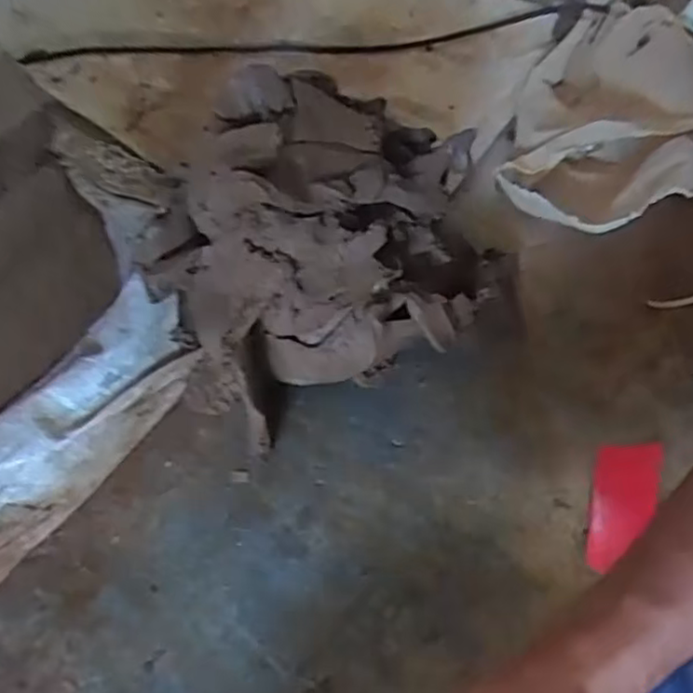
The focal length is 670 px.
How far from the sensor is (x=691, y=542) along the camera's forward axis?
31.2 centimetres

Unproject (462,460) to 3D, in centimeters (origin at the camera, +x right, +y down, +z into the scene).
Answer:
(9.4, 9.2, 54.2)

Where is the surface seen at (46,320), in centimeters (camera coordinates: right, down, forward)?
(-24.9, -2.1, 55.6)

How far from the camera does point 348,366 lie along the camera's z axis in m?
0.507

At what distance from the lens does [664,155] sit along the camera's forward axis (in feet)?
1.855

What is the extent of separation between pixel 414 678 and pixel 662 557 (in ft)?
0.728

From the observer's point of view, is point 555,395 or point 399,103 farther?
point 399,103

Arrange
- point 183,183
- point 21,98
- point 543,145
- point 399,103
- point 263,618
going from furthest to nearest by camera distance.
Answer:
1. point 399,103
2. point 543,145
3. point 183,183
4. point 263,618
5. point 21,98

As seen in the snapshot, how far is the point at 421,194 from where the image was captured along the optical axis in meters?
0.482

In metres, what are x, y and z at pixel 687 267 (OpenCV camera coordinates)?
(0.321, -0.074, 0.631)

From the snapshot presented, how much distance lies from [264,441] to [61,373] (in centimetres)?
18.5

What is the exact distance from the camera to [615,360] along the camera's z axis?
23.03 inches

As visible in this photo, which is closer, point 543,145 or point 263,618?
point 263,618

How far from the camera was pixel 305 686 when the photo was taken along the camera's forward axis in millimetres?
461

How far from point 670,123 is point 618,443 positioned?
0.956 feet

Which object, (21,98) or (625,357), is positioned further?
(625,357)

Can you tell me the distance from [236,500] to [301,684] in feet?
0.462

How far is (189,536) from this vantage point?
515 millimetres

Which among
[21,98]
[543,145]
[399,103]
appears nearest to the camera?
[21,98]

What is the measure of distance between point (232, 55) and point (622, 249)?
1.656ft

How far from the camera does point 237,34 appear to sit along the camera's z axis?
2.827 ft

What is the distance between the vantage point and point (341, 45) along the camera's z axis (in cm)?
80.7

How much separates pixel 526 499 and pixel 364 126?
0.309 meters
